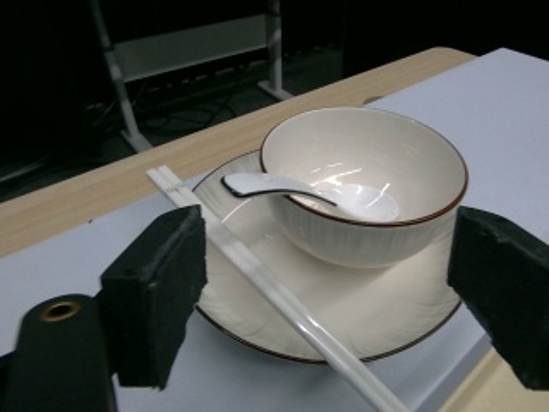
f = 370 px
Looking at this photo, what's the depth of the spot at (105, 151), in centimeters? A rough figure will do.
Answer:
It's 153 centimeters away.
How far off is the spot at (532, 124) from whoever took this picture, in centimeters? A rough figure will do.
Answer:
Close to 38 centimeters.
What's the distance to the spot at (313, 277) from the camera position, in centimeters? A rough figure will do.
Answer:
About 23 centimeters from the camera.
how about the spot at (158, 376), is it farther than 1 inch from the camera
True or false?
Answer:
True
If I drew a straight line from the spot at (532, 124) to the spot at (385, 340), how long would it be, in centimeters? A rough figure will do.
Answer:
I get 34 centimeters.
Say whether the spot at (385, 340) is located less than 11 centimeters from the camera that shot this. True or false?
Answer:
False
